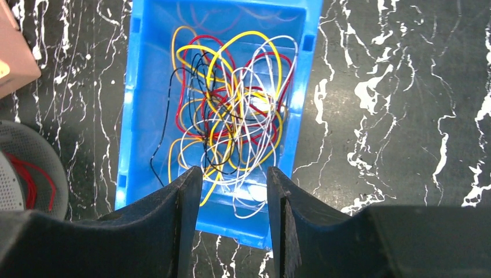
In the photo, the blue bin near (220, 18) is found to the left of the gripper.
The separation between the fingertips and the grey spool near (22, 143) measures 38 centimetres.
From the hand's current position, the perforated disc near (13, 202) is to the left.
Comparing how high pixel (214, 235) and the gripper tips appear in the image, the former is lower.
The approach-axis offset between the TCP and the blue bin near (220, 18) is 15 centimetres.
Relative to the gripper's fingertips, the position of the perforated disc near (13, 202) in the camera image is lower.
